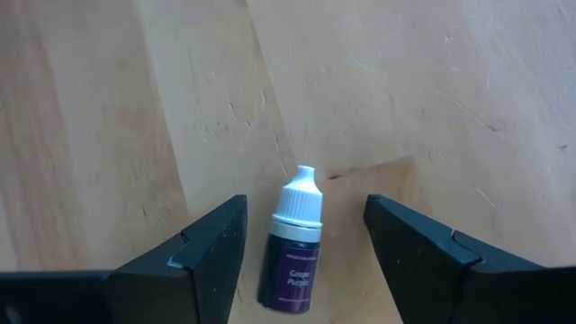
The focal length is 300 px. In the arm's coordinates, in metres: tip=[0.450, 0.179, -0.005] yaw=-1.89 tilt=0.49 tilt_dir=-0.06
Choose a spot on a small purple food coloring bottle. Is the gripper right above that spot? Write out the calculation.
Small purple food coloring bottle: pixel (290, 256)
Going straight down, the gripper lands at: (315, 211)
Error right in the image ≈ -0.007 m
Error up in the image ≈ -0.013 m
Image right, in the arm's axes = (cos(yaw), sin(yaw)) = (cos(-1.89), sin(-1.89)) = (-0.314, -0.949)
Image up, in the arm's axes = (-sin(yaw), cos(yaw)) = (0.949, -0.314)
Move = error right * image right + error up * image up = -0.007 * (-0.314, -0.949) + (-0.013) * (0.949, -0.314) = (-0.010, 0.011) m
Target = tip + move = (0.450, 0.179) + (-0.010, 0.011) = (0.440, 0.190) m
Length of the move = sqrt((-0.010)^2 + 0.011^2) = 0.015 m
Lined up (within 0.02 m)? 0.015 < 0.02, so yes
